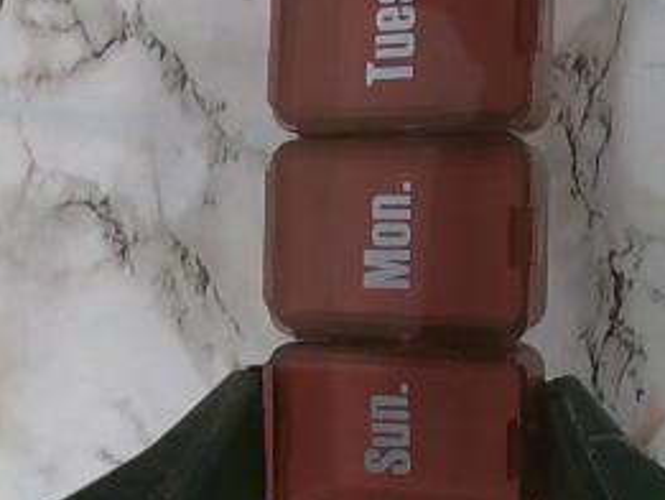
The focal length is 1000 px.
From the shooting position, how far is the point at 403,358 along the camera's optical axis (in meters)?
0.14

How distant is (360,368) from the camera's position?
0.14 m

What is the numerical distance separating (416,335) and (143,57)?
0.10m

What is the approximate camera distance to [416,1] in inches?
5.23

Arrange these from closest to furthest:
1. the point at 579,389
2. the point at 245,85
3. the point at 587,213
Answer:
the point at 579,389 < the point at 587,213 < the point at 245,85

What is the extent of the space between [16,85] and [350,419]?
120mm

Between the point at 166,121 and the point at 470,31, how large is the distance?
9.3 cm

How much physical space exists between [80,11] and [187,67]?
2.7cm

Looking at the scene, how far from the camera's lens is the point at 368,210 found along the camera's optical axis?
136 millimetres

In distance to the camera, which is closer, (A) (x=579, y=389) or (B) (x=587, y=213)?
(A) (x=579, y=389)

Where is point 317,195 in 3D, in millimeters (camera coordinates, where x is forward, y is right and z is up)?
(139, -2, 7)

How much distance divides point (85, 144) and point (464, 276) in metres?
0.11

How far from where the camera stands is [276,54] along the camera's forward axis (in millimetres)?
142

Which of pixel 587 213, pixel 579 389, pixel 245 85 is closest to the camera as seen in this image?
pixel 579 389

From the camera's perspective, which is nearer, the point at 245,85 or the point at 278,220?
the point at 278,220

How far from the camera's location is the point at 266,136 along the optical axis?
20.1cm

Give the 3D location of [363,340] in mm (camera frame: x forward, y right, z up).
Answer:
(142, 5, -13)

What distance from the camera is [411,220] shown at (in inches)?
5.23

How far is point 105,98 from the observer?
21.2 centimetres

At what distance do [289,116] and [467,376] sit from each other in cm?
4.4

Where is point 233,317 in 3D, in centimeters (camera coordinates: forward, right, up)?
(20.4, -1.9, -1.4)

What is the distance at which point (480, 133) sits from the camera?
133 millimetres

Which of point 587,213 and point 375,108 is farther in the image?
point 587,213
